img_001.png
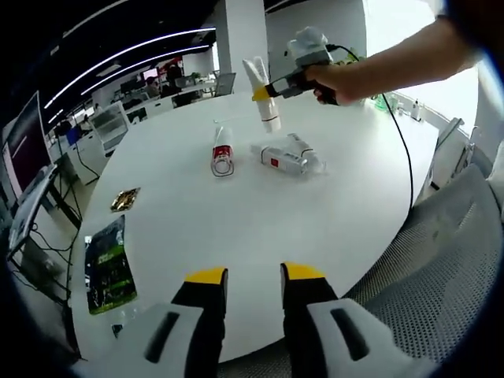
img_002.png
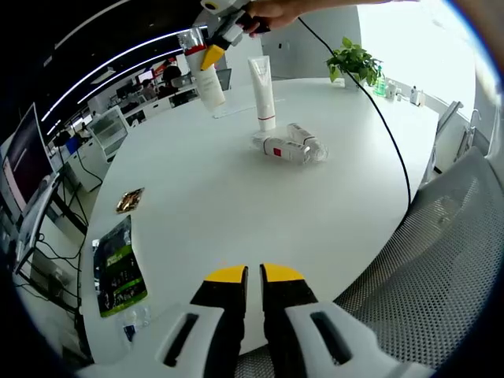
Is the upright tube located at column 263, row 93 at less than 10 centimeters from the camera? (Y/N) N
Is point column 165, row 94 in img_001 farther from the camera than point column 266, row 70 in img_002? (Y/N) Y
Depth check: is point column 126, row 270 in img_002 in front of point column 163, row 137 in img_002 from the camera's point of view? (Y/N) Y
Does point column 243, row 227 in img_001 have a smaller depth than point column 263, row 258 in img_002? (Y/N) N
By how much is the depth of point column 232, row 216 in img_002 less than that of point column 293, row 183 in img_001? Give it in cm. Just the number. 4.9
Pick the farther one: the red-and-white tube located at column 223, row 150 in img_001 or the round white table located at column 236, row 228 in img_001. red-and-white tube
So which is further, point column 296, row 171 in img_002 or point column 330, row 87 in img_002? point column 330, row 87 in img_002
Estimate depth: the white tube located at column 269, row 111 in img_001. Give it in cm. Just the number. 33.7
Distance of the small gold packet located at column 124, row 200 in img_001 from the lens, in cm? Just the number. 26.3
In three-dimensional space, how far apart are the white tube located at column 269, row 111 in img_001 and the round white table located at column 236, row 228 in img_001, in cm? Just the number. 26.0
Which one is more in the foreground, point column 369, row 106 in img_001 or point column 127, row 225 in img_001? point column 127, row 225 in img_001
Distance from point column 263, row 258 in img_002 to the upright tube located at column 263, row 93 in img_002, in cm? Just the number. 32.4
